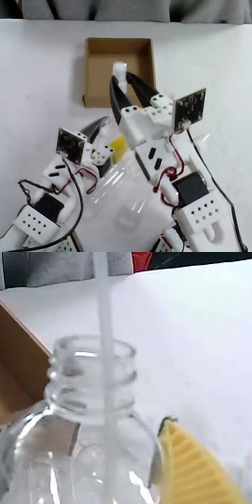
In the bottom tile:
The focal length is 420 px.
camera depth of point (83,310): 598 millimeters
camera depth of point (22,277): 591 millimeters
camera depth of point (32,292): 593 millimeters
camera depth of point (140,498): 113 millimeters
camera depth of point (224,355): 529 millimeters
camera depth of point (137,306): 634 millimeters
point (124,450) depth value: 116 millimeters
